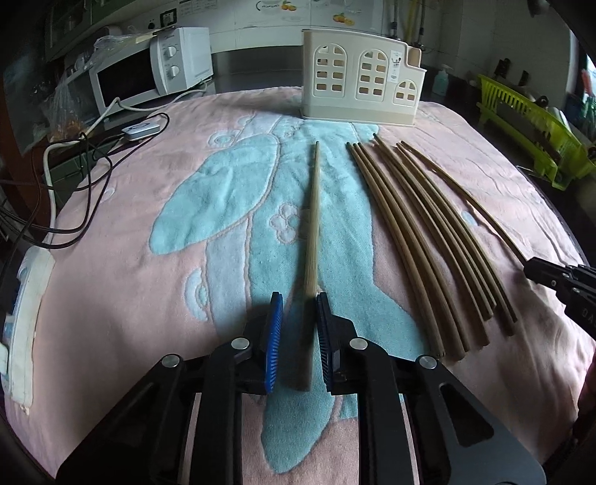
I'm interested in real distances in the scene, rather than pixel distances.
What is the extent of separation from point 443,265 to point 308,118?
10.82 inches

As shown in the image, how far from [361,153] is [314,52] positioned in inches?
6.46

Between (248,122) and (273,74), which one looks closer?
(248,122)

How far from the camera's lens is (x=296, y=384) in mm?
101

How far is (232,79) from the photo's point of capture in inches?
26.60

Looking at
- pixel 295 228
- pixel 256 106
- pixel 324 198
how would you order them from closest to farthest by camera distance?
pixel 295 228 < pixel 324 198 < pixel 256 106

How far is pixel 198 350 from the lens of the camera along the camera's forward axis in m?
0.108

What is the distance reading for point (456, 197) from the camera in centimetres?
19.9

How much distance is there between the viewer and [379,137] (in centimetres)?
26.1

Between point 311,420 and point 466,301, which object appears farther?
point 466,301

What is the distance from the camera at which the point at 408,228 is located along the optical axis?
162 millimetres

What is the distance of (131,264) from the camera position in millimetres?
141

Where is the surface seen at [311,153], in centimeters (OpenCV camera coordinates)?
(1.2, -9.5, 23.7)

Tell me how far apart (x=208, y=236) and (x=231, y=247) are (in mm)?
23

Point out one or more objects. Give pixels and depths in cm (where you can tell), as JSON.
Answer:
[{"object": "power strip", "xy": [22, 317]}, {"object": "white microwave", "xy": [149, 71], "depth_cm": 47.8}, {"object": "cream holder", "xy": [358, 86], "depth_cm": 26.8}]

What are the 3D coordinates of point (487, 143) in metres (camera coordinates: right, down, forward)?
(0.399, -0.208, 0.336)

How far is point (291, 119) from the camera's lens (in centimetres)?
30.9

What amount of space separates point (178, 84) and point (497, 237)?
2.874 feet
